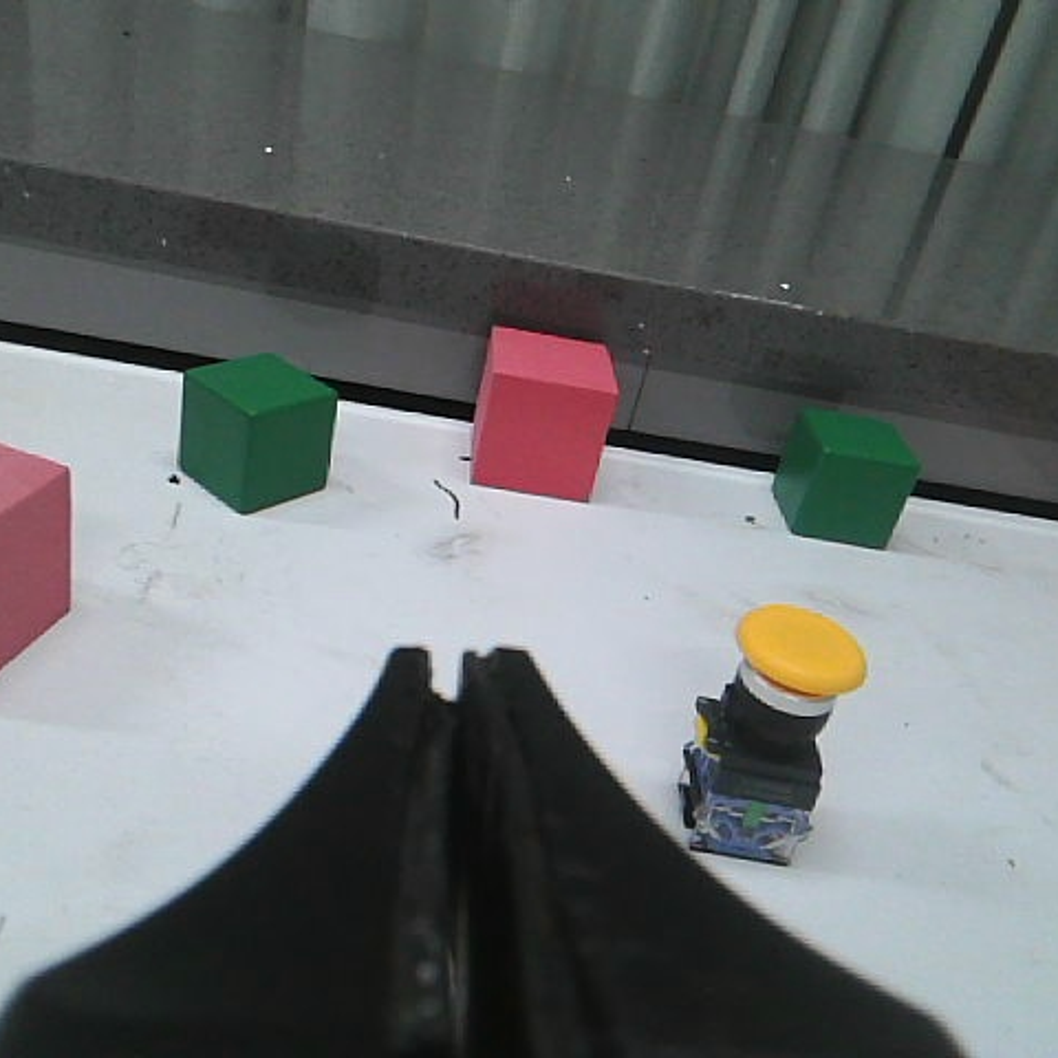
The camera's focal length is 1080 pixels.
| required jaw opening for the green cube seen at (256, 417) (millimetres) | 64 |
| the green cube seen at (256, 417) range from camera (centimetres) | 44.0 |
